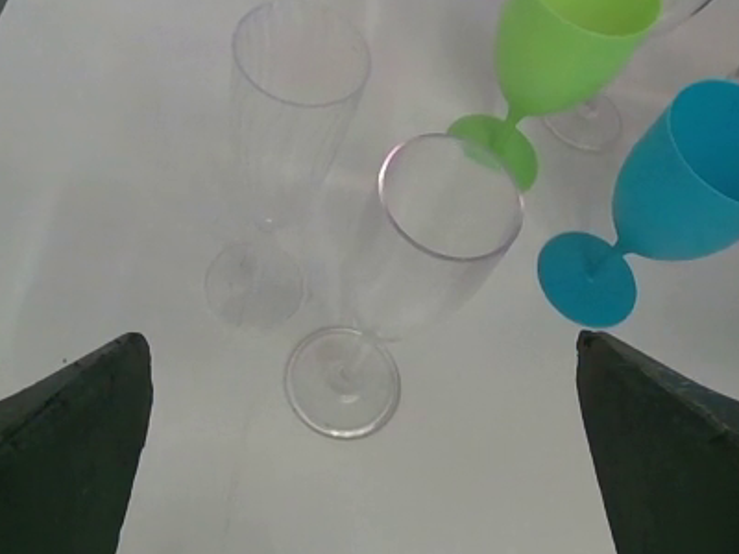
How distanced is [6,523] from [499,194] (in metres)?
0.206

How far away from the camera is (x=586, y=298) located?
0.499 meters

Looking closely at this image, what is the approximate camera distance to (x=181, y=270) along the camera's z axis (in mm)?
447

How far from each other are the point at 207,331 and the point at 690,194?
27.8cm

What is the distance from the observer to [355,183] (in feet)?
1.652

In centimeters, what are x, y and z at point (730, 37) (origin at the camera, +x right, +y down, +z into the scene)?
(34.2, -22.7, 66.9)

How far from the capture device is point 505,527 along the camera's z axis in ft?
1.368

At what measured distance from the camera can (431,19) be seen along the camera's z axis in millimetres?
595

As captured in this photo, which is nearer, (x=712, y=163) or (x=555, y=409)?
(x=712, y=163)

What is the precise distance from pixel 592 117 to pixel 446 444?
0.997 ft

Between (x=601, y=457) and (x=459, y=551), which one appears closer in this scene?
(x=601, y=457)

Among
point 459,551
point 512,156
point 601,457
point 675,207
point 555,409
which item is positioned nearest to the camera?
point 601,457

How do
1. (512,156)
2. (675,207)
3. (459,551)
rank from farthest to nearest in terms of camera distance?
(512,156)
(459,551)
(675,207)

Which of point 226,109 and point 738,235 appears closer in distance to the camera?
point 738,235

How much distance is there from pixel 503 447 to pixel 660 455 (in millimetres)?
342

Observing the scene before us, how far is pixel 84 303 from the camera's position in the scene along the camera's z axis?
0.424 meters

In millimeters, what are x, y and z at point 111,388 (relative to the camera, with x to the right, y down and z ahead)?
(-45, 20, 127)

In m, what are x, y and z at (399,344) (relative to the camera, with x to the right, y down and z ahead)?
(0.019, 0.042, 0.455)

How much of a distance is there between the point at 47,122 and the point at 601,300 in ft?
1.295

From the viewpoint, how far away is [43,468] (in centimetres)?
10.1

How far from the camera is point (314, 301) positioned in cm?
45.6

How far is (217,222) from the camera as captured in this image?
467mm

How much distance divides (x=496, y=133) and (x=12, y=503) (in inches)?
19.13
